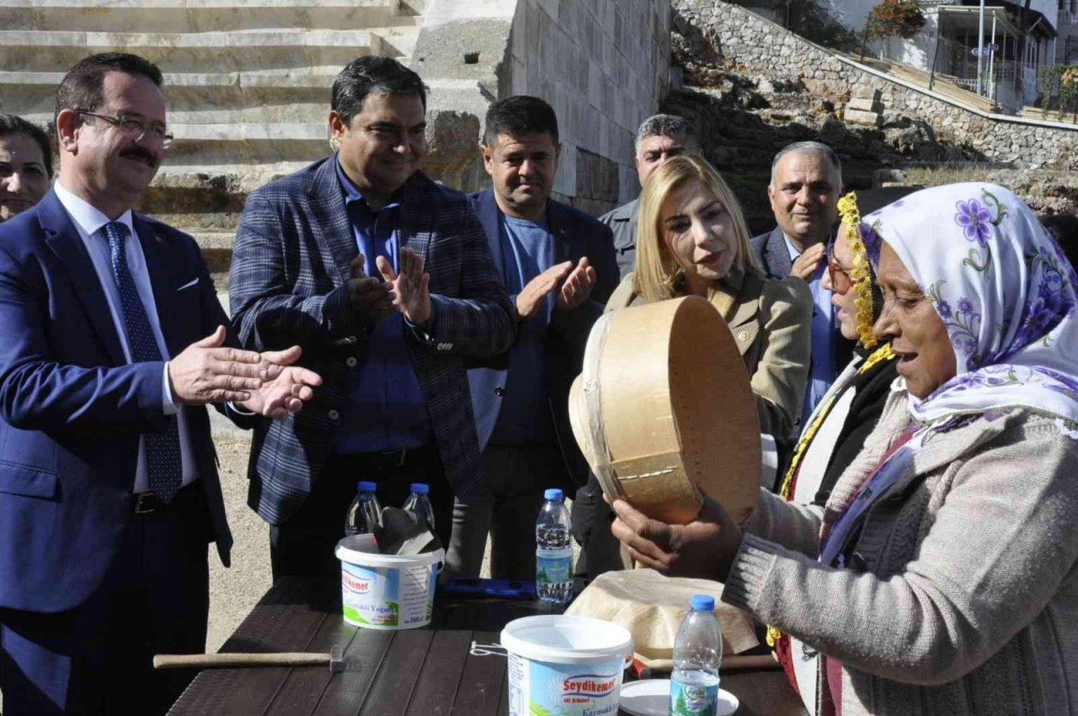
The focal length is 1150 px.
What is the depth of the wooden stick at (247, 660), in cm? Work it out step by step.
Edges: (153, 661), (336, 658)
Physical size: about 36.2 cm
Size in pixels = sqrt((336 - 153)^2 + (661 - 658)^2) = 183 px
Distance = focal length * physical size / size in pixels = 1150 * 36.2 / 183 = 227.5 cm
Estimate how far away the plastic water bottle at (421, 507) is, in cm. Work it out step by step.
Edges: (421, 482), (431, 531)
Physical size: about 11.9 cm
Size in pixels = sqrt((431 - 421)^2 + (531 - 482)^2) = 50 px
Distance = focal length * physical size / size in pixels = 1150 * 11.9 / 50 = 273.7 cm
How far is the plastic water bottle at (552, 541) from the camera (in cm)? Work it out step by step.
Edges: (554, 488), (553, 608)
Physical size: about 28.3 cm
Size in pixels = sqrt((554 - 553)^2 + (608 - 488)^2) = 120 px
Distance = focal length * physical size / size in pixels = 1150 * 28.3 / 120 = 271.2 cm
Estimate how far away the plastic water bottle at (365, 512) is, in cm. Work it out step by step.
Edges: (369, 481), (359, 534)
Physical size: about 13.1 cm
Size in pixels = sqrt((369 - 359)^2 + (534 - 481)^2) = 54 px
Distance = focal length * physical size / size in pixels = 1150 * 13.1 / 54 = 279.0 cm
